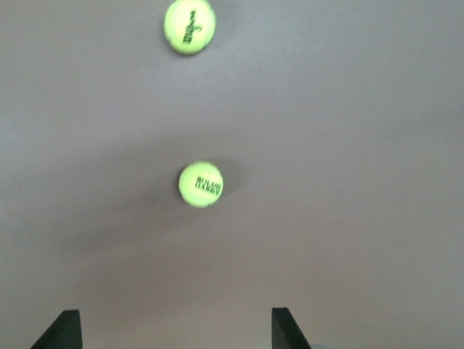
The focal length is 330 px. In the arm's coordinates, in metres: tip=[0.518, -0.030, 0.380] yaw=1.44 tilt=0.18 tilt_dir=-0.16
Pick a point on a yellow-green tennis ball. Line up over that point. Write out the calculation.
Yellow-green tennis ball: pixel (200, 179)
Going straight down, the gripper lands at: (189, 167)
Gap right in the picture ≈ 0.017 m
Gap up in the picture ≈ -0.015 m
Picture right, in the arm's axes = (cos(yaw), sin(yaw)) = (cos(1.44), sin(1.44)) = (0.130, 0.991)
Picture up, in the arm's axes = (-sin(yaw), cos(yaw)) = (-0.991, 0.130)
Move = gap right * picture right + gap up * picture up = 0.017 * (0.130, 0.991) + (-0.015) * (-0.991, 0.130) = (0.017, 0.015) m
Goal = tip + move = (0.518, -0.030) + (0.017, 0.015) = (0.535, -0.015) m
Distance to move = sqrt(0.017^2 + 0.015^2) = 0.023 m
Lined up before moving (within 0.02 m)? 0.023 >= 0.02, so no
